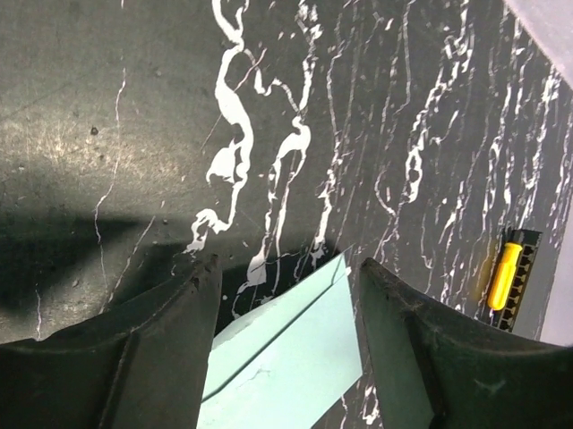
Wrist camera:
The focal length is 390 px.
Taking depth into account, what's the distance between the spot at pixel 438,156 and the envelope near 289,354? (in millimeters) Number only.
202
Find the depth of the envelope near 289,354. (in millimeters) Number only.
240
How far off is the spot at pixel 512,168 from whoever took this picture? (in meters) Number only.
0.443
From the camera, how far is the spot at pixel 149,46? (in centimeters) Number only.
15.5
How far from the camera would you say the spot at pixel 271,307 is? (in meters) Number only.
0.222
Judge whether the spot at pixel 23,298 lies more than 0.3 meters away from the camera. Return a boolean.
False
